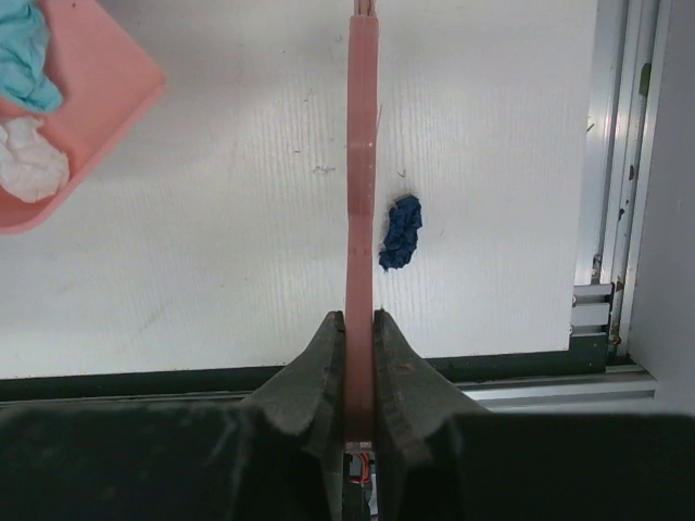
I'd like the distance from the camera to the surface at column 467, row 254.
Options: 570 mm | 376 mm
376 mm
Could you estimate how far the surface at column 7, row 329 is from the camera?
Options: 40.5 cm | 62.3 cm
40.5 cm
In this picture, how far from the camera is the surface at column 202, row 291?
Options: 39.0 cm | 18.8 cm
39.0 cm
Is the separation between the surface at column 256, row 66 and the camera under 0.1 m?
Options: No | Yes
No
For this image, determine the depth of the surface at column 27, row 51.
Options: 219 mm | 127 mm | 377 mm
219 mm
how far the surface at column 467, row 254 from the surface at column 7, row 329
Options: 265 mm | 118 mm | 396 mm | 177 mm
396 mm
